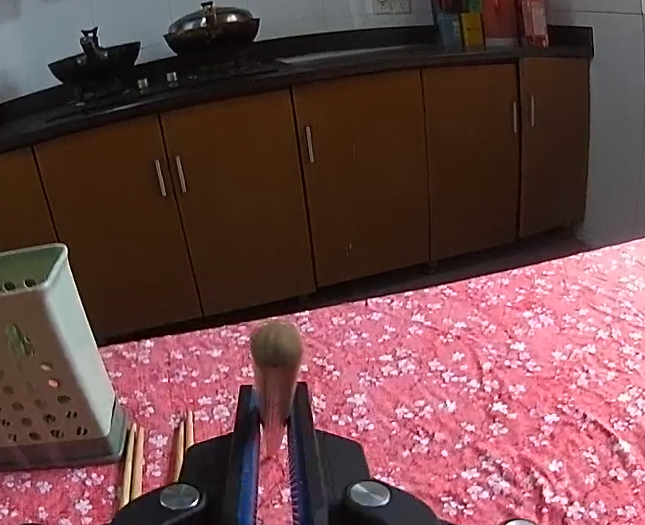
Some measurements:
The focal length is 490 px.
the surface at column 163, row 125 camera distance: 1.27 meters
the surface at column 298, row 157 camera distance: 1.43 meters
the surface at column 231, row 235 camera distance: 1.47 meters
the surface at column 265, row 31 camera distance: 1.76 meters
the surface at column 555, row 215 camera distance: 1.79 meters
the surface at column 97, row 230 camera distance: 1.33 meters
